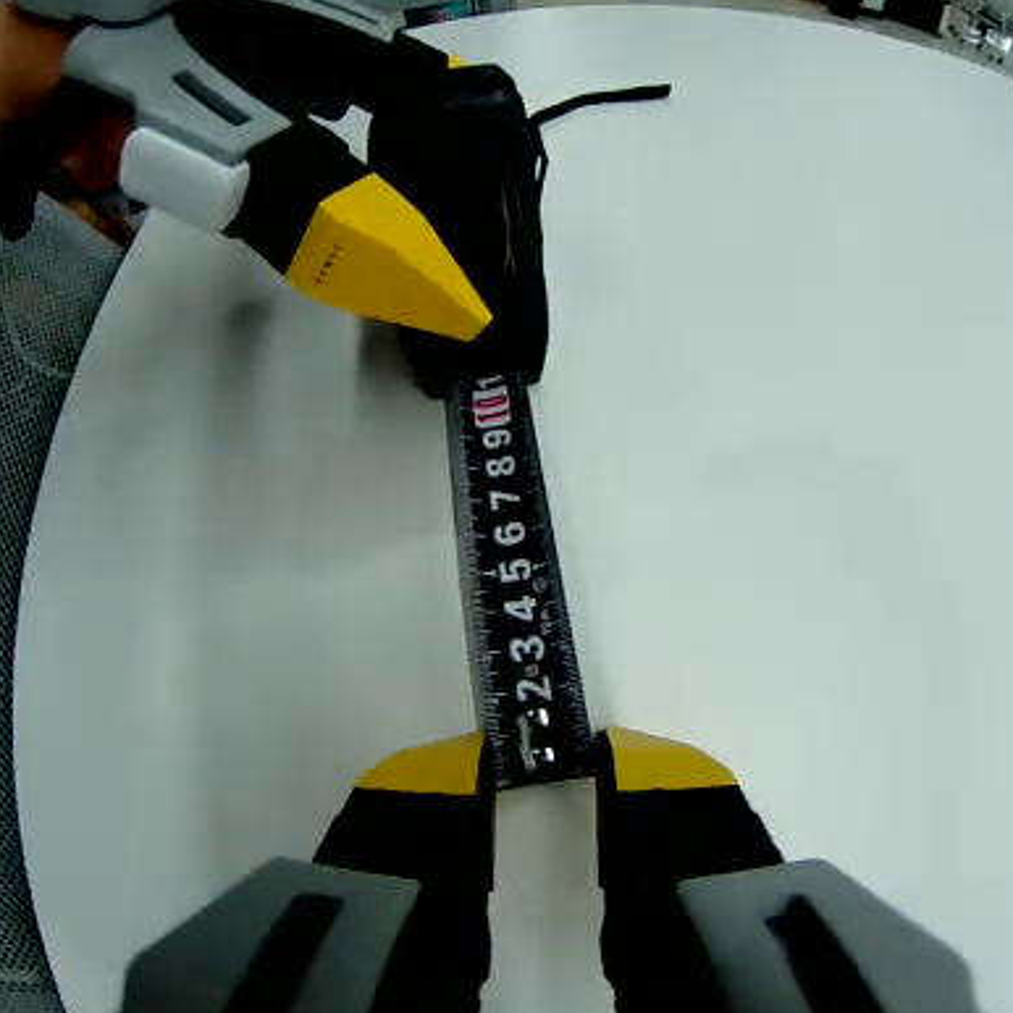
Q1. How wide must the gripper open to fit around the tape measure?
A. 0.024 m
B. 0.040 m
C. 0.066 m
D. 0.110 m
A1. A. 0.024 m

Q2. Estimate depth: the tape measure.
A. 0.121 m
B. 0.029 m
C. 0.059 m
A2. A. 0.121 m

